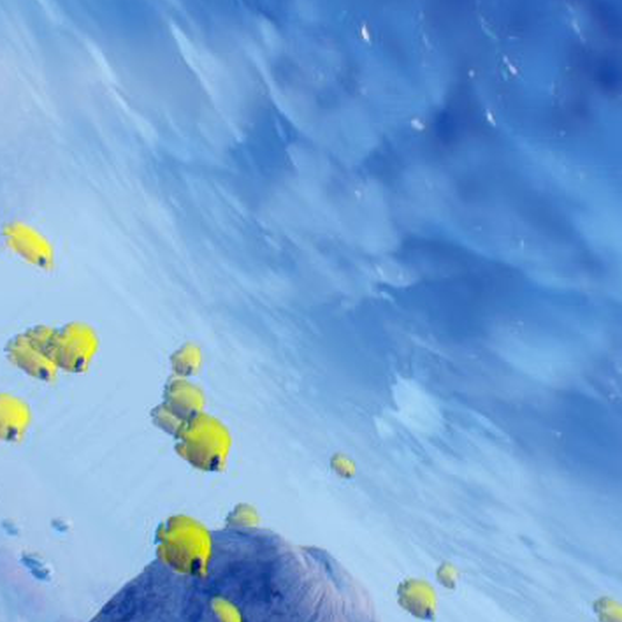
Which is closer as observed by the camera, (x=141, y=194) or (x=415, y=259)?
(x=415, y=259)

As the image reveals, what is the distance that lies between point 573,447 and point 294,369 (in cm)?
1415

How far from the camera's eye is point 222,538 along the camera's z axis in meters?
6.85

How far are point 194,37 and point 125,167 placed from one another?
1128cm

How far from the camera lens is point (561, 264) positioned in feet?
30.9

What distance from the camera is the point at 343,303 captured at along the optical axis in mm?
16765

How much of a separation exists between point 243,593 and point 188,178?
591 inches

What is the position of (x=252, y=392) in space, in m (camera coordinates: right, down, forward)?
(-3.66, 5.15, 35.52)

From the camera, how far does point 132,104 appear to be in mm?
18234

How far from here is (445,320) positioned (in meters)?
13.3

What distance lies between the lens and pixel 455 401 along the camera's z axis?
1574 cm

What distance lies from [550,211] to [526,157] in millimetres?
994

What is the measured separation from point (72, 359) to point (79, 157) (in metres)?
23.9

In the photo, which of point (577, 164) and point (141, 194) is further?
point (141, 194)

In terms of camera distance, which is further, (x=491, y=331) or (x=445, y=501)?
(x=445, y=501)

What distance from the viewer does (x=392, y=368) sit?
17.3m

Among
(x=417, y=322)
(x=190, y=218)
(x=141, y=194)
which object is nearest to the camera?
(x=417, y=322)

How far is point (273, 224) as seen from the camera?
54.5 feet

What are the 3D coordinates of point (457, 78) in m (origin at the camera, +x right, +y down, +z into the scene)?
(2.22, -3.51, 8.47)

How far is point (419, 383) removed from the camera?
54.9 feet

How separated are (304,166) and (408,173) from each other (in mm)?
3299

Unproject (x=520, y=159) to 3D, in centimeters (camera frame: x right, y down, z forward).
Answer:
(325, -234, 860)

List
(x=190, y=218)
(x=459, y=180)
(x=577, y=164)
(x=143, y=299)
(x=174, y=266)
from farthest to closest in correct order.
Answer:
(x=143, y=299) → (x=174, y=266) → (x=190, y=218) → (x=459, y=180) → (x=577, y=164)
